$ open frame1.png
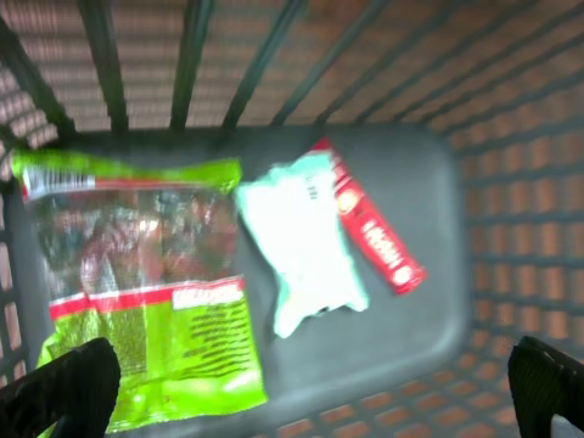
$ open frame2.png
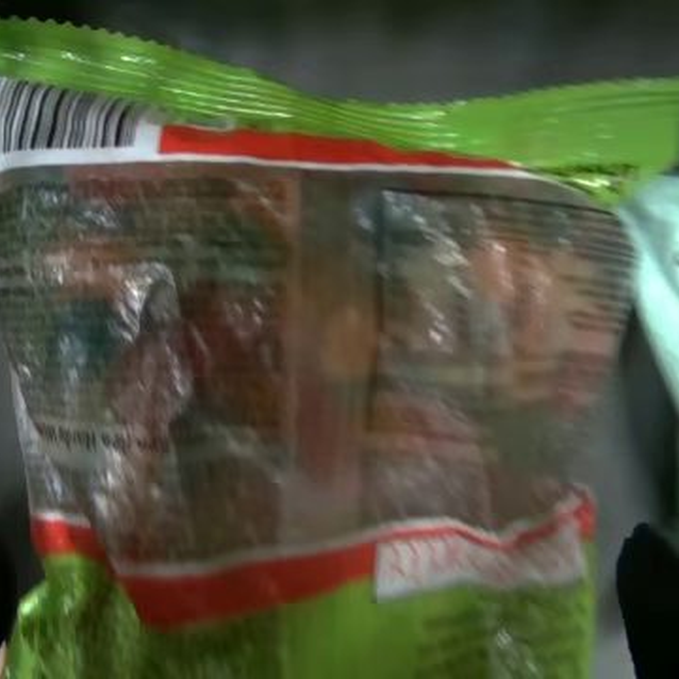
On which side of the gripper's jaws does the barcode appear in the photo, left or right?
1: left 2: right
1
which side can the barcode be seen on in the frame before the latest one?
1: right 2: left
2
